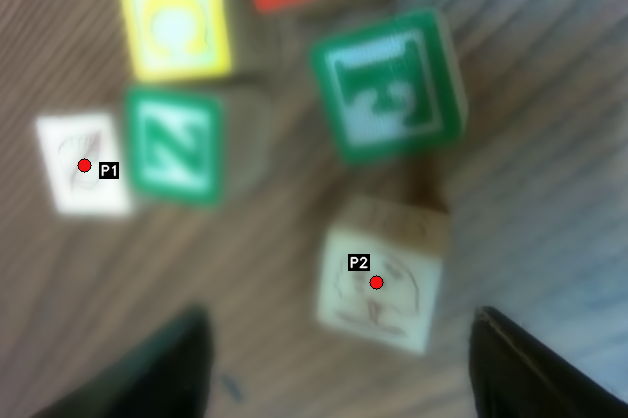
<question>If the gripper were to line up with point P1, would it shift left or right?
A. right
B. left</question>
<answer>B</answer>
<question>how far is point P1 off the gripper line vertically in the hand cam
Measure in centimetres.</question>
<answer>1.4 cm up</answer>
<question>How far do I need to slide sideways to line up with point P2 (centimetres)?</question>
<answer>1.0 cm to the right</answer>
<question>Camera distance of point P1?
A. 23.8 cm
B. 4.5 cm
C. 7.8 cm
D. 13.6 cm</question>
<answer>D</answer>
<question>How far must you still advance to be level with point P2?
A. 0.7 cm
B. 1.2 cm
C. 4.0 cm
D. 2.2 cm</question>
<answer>D</answer>
